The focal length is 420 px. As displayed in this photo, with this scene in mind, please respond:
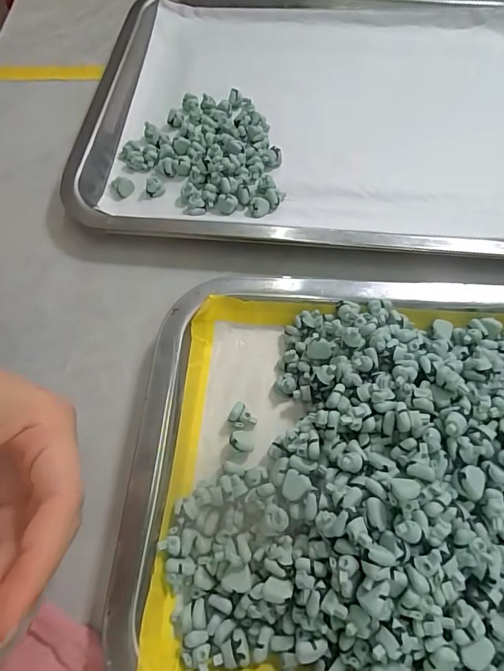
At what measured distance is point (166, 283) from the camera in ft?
0.862

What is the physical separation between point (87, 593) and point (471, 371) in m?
0.197

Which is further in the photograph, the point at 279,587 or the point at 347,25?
the point at 347,25

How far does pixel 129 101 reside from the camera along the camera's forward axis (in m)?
0.317

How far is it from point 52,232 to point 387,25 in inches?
12.84

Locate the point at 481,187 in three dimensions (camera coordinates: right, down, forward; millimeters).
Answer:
(160, -104, 276)

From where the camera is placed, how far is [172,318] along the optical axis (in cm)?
23.1

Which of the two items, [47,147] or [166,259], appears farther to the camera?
[47,147]

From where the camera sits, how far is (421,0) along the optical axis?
0.333 m

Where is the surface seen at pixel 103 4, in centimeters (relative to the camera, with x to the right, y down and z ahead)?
(-13.9, -31.3, 37.8)

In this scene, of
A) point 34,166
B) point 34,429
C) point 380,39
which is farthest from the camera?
point 380,39

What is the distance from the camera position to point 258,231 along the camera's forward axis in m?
0.248

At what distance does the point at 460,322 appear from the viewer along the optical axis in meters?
0.225

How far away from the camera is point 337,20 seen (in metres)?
0.342

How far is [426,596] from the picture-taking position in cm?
16.3

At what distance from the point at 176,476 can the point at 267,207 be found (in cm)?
16.7

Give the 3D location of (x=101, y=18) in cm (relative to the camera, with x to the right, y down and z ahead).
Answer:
(-13.8, -29.5, 37.3)

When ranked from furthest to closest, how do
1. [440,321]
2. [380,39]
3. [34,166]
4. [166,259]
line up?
[380,39]
[34,166]
[166,259]
[440,321]

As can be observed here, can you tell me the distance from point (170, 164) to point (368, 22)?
0.228 metres

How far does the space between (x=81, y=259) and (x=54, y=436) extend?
13.3 centimetres

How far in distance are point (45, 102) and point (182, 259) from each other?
200mm

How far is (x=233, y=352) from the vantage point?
0.241 m
